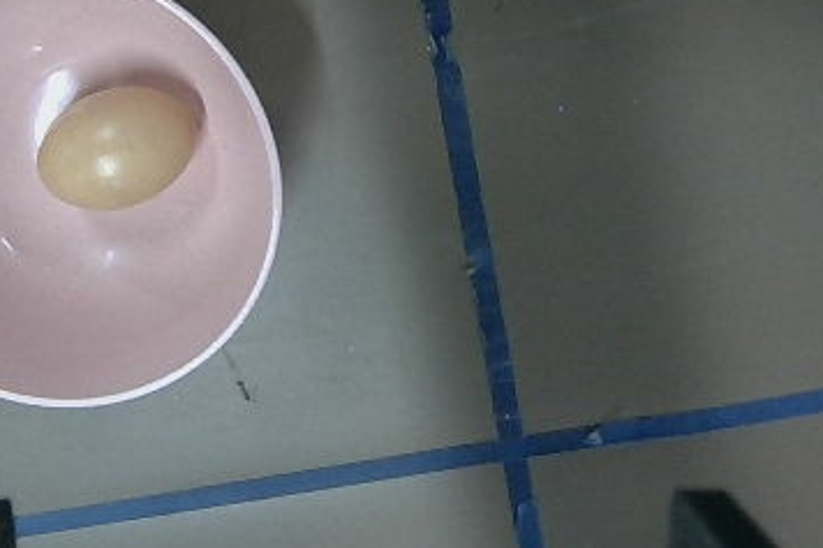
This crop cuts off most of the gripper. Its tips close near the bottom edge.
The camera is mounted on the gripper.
- how much left or right till im lined up with the pink bowl at pixel [42, 299]
Measure in m. Digits only. Count right as positive.
= -0.090
- Check: the brown egg at pixel [123, 142] lies to the left of the end effector? Write 1 for yes and 0 for no.
= 1
- How far ahead of the fingertips is the pink bowl at pixel [42, 299], measured along the gripper's pointing direction, in m? Digits only.
= 0.236
